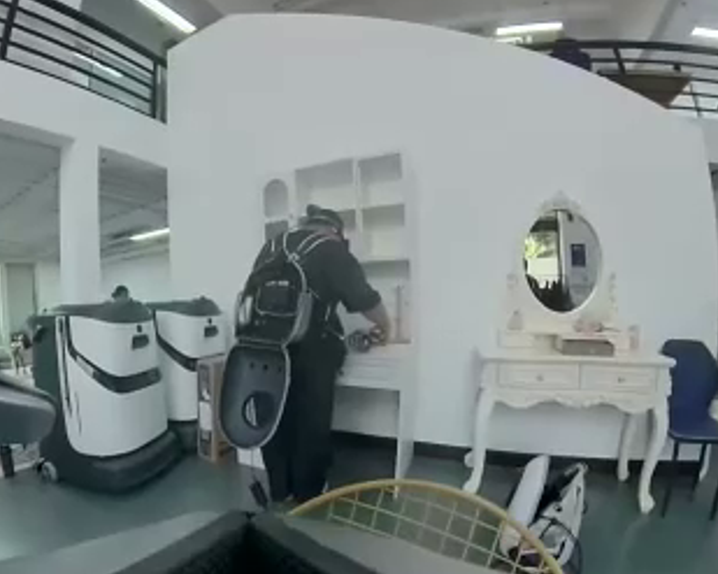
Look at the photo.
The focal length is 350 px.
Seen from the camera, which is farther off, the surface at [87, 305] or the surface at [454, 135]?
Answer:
the surface at [454, 135]
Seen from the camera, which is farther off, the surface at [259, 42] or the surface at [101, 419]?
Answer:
the surface at [259, 42]
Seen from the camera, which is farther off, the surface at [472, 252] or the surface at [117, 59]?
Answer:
the surface at [117, 59]
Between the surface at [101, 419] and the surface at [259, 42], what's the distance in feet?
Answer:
9.5 feet
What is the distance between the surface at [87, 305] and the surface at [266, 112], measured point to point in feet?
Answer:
6.0 feet
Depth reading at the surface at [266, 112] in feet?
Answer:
8.1 feet
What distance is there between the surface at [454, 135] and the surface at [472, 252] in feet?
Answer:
2.3 feet
